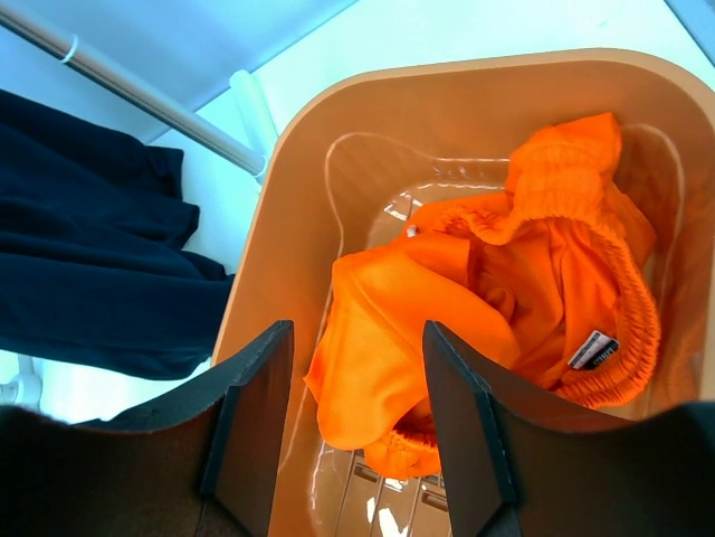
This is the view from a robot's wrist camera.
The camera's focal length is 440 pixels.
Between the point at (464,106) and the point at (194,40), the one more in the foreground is the point at (464,106).
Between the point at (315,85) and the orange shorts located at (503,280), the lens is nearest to the orange shorts located at (503,280).
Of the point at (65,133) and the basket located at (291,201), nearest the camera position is the basket located at (291,201).
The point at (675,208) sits 10.3 inches from the camera.
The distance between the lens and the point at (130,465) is 1.9 inches.
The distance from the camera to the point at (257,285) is 12.7 inches.
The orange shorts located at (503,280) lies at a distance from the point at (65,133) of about 20.4 inches.
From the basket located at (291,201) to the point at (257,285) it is 2.8 inches.
